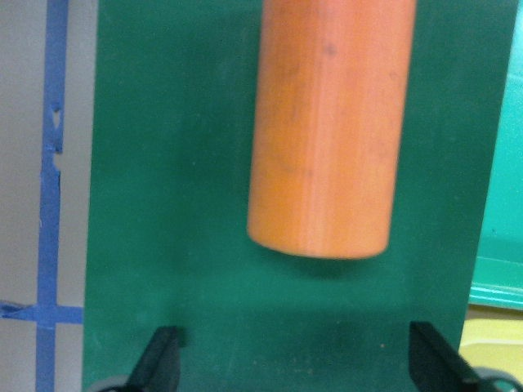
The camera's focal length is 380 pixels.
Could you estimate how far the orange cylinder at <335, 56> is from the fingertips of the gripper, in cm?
11.0 cm
